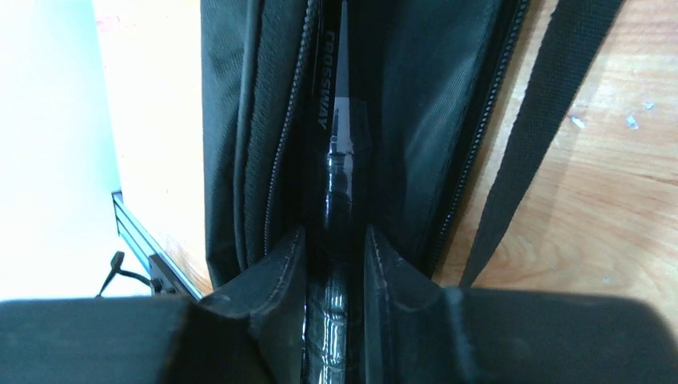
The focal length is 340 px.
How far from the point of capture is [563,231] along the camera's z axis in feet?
0.319

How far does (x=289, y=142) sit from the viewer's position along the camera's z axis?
0.343ft

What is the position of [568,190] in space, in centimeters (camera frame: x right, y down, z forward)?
(6.5, 0.0, 9.5)

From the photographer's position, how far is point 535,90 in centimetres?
9.5

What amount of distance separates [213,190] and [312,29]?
6.2cm

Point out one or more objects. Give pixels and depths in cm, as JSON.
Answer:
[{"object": "glossy black racket handle", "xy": [337, 160], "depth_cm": 11.9}]

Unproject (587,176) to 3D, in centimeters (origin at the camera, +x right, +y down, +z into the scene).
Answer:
(6.7, -0.4, 9.1)

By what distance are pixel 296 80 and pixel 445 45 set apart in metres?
0.049

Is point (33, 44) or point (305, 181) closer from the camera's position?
point (305, 181)

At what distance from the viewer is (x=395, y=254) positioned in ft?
0.343

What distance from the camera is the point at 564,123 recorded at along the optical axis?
9.2 centimetres

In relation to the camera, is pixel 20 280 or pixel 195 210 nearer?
pixel 195 210

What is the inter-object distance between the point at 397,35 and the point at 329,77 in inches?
1.05

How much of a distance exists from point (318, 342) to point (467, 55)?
0.115 meters

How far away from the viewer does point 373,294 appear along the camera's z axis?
0.087 m

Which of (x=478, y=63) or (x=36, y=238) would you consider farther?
(x=36, y=238)

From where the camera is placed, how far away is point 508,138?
0.103 meters

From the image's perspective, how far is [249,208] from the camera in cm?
11.1
